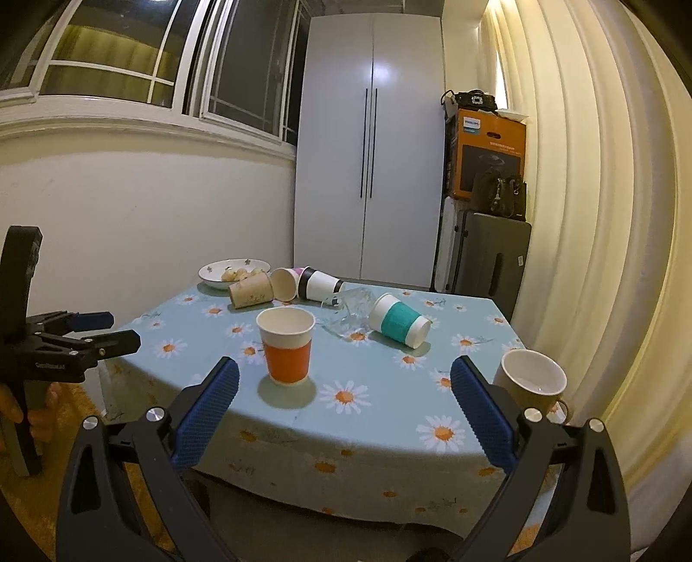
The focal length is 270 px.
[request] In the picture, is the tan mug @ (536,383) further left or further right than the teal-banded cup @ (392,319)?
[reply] right
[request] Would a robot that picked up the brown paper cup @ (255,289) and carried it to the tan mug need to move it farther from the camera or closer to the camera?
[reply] closer
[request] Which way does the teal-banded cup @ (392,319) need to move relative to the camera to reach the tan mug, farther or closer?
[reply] closer
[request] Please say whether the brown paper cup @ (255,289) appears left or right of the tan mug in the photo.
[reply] left
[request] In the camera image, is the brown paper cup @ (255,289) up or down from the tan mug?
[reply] up
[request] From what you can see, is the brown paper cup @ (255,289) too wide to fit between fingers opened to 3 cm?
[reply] Yes.
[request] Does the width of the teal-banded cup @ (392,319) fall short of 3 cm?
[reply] No.
